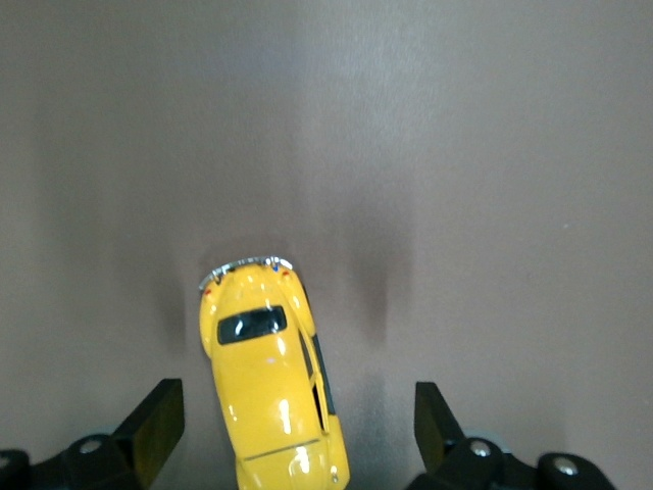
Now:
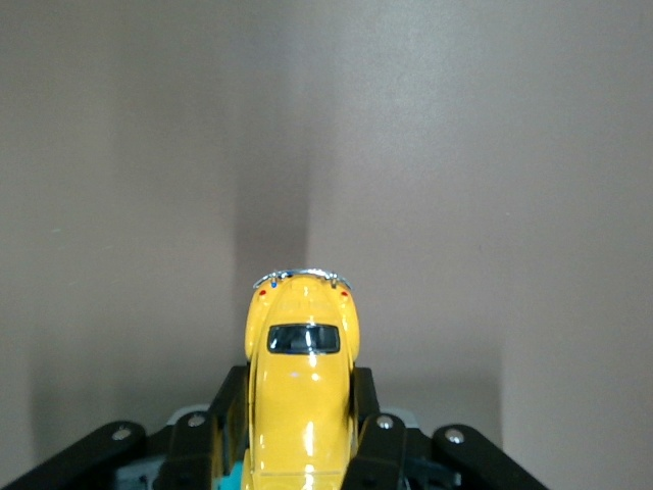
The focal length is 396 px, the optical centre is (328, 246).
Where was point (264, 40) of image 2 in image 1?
out of view
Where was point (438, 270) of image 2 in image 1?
[468, 315]
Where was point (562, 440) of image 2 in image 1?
out of view
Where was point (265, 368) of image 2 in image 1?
moved
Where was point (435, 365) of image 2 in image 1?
hidden
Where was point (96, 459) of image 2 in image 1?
on the gripper
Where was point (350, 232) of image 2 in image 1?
[337, 265]
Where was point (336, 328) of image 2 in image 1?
moved
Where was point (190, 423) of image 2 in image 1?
on the gripper
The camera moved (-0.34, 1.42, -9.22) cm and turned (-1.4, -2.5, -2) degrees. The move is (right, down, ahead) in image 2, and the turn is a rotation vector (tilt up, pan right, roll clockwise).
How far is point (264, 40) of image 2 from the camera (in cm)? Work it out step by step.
Match in image 1: out of view, so can't triangulate
Depth ~ 26.2 cm
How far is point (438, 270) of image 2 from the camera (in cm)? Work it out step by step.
Match in image 1: (468, 315)
Lens distortion: small
Corrected for the turn = (468, 315) rotated by (1.4, 2.5, 2) degrees = (485, 311)
Parallax in x = 485 - 438 = 47 px
Pixels from centre = 485 - 328 = 157 px
Depth = (focal length * move right - pixels from centre * move ahead) / parallax = (396 * (-0.34) - 157 * (-9.22)) / 47 = (-134.64 - (-1447.54)) / 47 = 1312.9 / 47 = 27.9 cm
